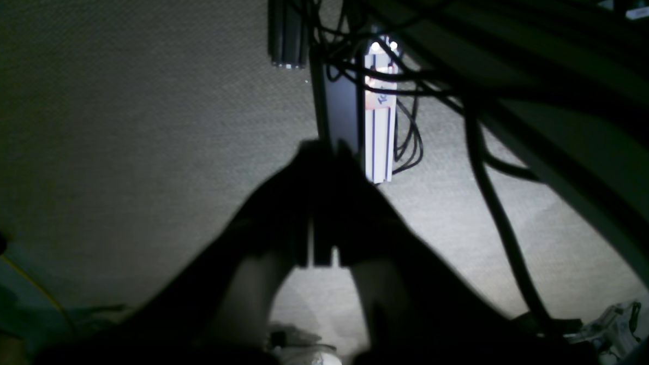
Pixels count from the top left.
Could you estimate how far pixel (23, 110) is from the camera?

Its depth is about 57.9 cm.

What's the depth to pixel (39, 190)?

I'd say 69.9 cm.

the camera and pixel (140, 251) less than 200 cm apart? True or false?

true

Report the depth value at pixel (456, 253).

Somewhere near 95.3 cm.

